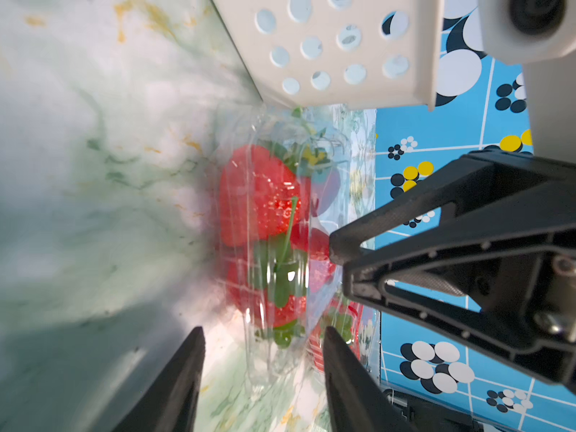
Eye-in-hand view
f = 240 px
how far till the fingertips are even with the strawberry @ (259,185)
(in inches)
Around 1.2 inches to go.
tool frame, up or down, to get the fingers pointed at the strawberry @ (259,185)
In the gripper frame, pointing straight at the strawberry @ (259,185) requires the gripper to move up.
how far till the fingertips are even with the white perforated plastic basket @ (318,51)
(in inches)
Around 2.4 inches to go.
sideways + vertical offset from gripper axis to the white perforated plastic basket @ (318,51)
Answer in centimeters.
Go 2.6 centimeters to the right and 9.6 centimeters up.
